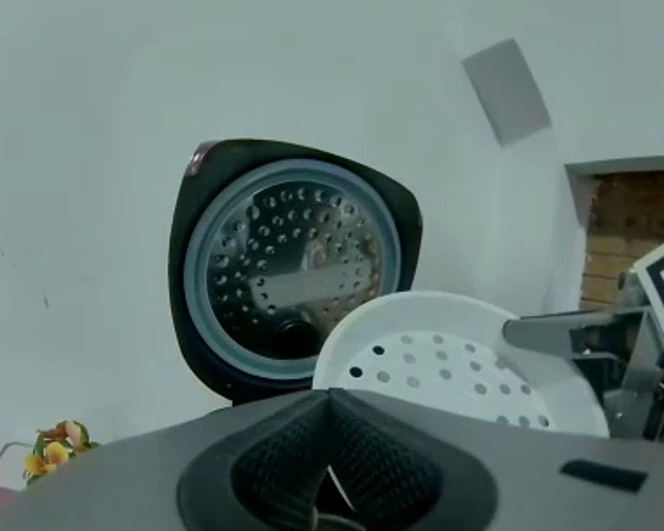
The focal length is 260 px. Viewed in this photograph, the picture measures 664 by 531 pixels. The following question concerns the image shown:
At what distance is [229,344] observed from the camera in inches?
9.73

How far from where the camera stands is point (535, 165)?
0.503 metres

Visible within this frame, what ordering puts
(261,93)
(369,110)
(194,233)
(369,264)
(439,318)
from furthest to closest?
(369,110), (261,93), (369,264), (439,318), (194,233)

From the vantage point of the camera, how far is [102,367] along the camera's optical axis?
28.3 cm

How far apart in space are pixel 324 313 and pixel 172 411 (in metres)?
0.289

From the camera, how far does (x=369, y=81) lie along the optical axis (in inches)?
16.36

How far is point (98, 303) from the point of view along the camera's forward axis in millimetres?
278

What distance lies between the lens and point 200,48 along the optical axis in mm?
292

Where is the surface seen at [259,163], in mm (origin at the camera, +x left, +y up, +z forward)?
(62, 89, 214)

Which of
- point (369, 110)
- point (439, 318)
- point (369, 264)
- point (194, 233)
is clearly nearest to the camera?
point (194, 233)

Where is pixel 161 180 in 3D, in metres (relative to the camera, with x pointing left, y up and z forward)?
(0.223, 0.112, 0.301)

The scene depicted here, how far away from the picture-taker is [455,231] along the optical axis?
1.763 feet

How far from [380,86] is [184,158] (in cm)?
35.9

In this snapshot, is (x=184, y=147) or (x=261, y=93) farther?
(x=261, y=93)

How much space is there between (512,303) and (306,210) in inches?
20.99

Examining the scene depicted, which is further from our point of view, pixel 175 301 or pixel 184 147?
pixel 184 147

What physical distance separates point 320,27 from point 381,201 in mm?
363

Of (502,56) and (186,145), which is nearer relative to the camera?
(186,145)

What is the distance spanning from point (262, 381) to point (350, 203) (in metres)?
0.210

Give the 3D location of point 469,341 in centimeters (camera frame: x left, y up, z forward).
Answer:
(-13.0, -7.2, 22.9)

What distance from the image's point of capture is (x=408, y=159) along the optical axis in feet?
1.534

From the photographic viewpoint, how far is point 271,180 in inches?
8.98

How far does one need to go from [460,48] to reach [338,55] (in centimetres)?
36.6
